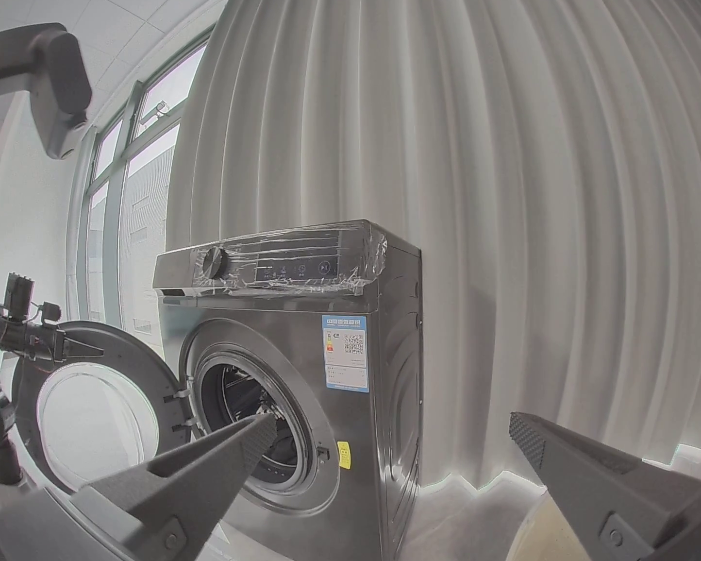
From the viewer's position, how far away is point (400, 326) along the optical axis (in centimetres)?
46.2

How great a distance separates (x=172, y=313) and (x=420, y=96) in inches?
35.92

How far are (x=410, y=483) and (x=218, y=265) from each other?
699 mm

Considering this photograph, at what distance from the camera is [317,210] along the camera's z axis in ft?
2.88

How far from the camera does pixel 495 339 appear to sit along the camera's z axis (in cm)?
61.9

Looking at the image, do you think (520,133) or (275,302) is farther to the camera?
(520,133)

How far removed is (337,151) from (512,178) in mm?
611

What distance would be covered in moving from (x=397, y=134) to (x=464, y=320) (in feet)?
2.16

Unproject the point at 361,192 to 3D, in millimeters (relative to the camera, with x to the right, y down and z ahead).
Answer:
(32, -282, 786)

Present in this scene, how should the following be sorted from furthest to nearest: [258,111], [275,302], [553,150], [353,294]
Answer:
[258,111]
[553,150]
[275,302]
[353,294]

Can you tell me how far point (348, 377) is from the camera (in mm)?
341

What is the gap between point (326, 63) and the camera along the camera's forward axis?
2.787 ft

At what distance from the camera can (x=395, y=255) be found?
1.439ft

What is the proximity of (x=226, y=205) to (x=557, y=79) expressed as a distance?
4.159 feet

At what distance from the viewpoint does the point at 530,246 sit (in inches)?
24.84

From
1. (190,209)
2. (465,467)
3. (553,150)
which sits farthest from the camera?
(190,209)

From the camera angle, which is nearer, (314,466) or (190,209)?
(314,466)

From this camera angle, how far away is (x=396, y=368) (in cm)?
42.4

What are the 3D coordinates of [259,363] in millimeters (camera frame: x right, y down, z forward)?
(-162, 143, 425)

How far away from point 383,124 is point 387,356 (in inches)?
30.09

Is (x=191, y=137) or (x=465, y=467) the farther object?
(x=191, y=137)

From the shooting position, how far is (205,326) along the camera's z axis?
48.3 centimetres

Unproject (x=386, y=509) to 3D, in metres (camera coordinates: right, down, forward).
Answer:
(0.050, 0.425, 0.359)
